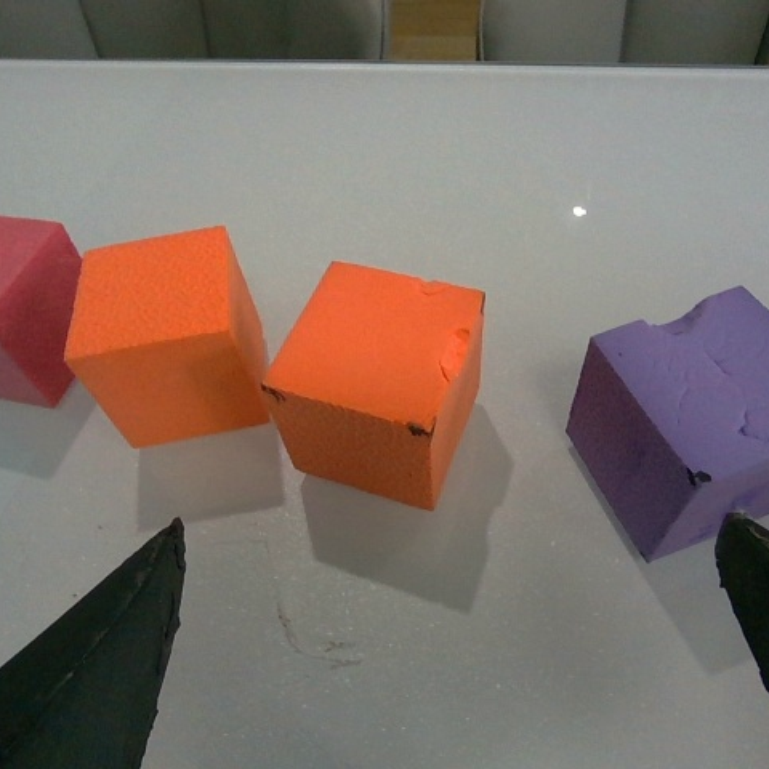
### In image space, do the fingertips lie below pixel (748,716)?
no

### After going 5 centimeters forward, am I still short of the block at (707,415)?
yes

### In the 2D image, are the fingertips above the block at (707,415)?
no

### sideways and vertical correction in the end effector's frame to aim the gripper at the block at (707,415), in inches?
right by 3.6 inches, down by 1.2 inches

